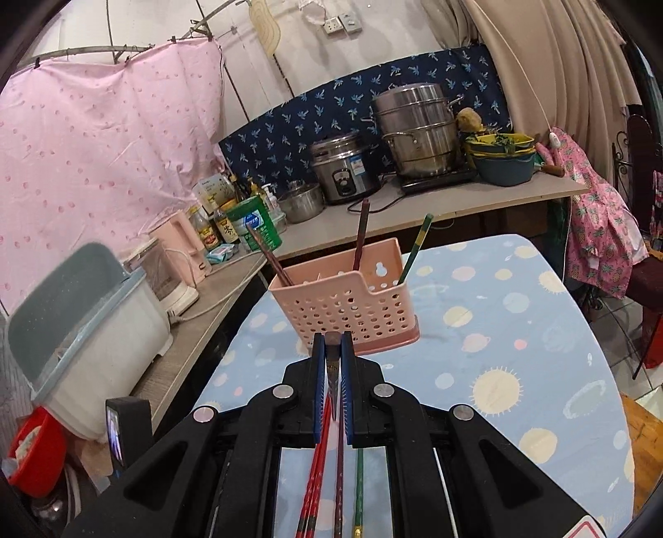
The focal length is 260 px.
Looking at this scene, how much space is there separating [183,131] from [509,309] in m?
1.330

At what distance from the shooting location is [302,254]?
778 millimetres

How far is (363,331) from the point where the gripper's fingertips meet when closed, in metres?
0.241

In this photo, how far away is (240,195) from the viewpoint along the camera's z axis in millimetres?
1149

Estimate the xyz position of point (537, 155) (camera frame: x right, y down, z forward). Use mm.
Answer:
(858, -517, 728)

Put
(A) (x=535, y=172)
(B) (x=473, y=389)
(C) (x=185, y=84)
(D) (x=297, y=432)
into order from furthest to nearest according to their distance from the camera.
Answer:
(C) (x=185, y=84) → (A) (x=535, y=172) → (B) (x=473, y=389) → (D) (x=297, y=432)

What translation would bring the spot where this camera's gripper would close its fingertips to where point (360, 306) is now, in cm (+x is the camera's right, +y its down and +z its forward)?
(3.5, 0.1, 20.8)

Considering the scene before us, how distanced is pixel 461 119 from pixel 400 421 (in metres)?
1.021

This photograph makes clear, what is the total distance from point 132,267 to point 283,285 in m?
0.498

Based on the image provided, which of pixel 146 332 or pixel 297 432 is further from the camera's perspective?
pixel 146 332

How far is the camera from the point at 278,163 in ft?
3.967

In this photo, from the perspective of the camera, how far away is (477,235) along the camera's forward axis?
28.84 inches

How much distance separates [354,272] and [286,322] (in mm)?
276

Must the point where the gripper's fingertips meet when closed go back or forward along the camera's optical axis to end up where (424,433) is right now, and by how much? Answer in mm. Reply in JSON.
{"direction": "back", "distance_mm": 73}

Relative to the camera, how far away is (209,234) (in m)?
1.043

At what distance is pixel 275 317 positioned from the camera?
22.27 inches

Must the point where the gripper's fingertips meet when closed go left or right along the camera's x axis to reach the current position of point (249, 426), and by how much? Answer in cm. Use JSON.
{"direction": "left", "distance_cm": 2.4}

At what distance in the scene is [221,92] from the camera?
1.041 metres

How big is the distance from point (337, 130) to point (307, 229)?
1.818 ft

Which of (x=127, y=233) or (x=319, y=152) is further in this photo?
(x=319, y=152)

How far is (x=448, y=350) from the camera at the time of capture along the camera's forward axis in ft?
1.057

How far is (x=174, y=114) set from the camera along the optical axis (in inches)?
32.57

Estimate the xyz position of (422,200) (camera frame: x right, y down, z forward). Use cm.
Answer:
(28.2, -24.6, 74.9)

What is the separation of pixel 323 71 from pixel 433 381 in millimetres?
1346

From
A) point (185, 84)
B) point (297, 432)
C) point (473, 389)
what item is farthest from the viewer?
point (185, 84)

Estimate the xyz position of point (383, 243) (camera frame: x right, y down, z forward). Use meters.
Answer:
(0.069, -0.048, 0.348)

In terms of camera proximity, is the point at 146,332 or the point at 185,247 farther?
the point at 185,247
